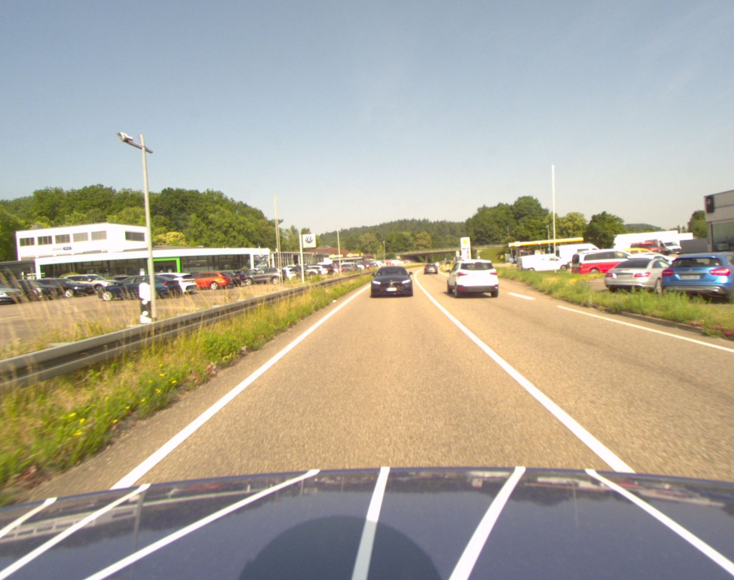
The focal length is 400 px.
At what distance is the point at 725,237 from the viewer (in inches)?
2212

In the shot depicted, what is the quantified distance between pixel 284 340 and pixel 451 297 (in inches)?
436

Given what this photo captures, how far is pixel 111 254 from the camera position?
2203 inches

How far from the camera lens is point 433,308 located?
1425 cm

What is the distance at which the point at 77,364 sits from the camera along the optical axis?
442cm

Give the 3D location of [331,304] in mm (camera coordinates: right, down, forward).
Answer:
(-1357, 531, 15770)

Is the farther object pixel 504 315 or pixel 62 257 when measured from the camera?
pixel 62 257

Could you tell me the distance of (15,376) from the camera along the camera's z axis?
381 centimetres

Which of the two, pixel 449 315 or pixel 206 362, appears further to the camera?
pixel 449 315

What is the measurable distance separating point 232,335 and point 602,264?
94.2 ft

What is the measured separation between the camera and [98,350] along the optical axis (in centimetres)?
507

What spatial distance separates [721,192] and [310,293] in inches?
2622

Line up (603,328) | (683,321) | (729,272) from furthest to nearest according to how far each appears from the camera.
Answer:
(729,272), (603,328), (683,321)

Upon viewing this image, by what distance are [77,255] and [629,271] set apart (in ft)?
210

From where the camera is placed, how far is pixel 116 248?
68523mm

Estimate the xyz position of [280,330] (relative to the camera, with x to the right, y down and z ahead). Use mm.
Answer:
(-1961, 923, 9350)

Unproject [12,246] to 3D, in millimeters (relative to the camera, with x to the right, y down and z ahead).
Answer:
(-62497, -7903, 73654)

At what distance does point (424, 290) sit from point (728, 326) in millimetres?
16768

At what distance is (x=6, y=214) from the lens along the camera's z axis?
75.0m

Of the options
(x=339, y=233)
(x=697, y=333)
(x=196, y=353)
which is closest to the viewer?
(x=196, y=353)

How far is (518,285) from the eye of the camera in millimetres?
25506

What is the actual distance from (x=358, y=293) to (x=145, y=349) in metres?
16.8

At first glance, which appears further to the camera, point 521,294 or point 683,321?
point 521,294
